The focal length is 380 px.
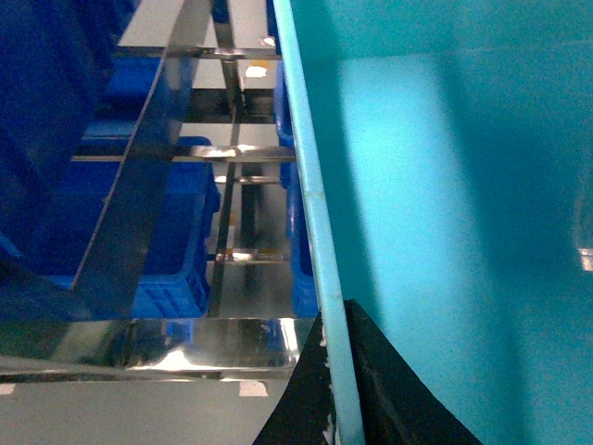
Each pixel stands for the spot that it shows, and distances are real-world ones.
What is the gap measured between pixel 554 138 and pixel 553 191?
0.029 meters

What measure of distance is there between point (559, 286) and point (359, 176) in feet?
0.343

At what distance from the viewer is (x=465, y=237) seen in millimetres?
177

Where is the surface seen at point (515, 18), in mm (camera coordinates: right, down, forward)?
(108, -109, 192)

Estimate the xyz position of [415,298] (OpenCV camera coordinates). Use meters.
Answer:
(0.050, 0.030, 0.167)

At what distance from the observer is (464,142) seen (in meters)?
0.191

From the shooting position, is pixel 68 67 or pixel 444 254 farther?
pixel 68 67

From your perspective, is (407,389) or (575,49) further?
(575,49)

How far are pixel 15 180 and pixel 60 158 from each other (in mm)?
72

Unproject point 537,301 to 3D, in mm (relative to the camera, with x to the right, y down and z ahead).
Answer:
(106, 32, 169)

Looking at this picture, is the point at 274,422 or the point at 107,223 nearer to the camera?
the point at 274,422

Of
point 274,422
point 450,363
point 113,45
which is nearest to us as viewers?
point 274,422

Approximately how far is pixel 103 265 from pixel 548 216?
27.4cm

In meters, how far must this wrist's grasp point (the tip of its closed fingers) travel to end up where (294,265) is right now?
0.476

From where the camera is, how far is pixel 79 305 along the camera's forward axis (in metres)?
0.229

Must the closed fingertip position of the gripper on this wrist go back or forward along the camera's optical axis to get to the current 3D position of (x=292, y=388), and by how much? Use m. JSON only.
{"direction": "back", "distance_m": 0.033}

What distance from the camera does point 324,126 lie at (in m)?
0.195

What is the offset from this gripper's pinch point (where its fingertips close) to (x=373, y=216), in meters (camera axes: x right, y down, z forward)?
(0.025, -0.030, 0.080)

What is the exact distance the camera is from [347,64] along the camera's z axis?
8.09 inches

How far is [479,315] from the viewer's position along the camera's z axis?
6.54 inches

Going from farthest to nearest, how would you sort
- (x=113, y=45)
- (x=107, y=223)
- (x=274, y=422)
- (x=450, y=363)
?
(x=113, y=45), (x=107, y=223), (x=450, y=363), (x=274, y=422)

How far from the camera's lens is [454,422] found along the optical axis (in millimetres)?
63

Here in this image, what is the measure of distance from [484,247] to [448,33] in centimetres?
11.3

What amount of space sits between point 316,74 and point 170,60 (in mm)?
294

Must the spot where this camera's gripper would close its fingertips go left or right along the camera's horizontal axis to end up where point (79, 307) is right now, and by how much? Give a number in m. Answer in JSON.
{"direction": "left", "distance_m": 0.144}

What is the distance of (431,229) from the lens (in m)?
0.178

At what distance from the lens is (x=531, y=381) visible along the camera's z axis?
0.516 feet
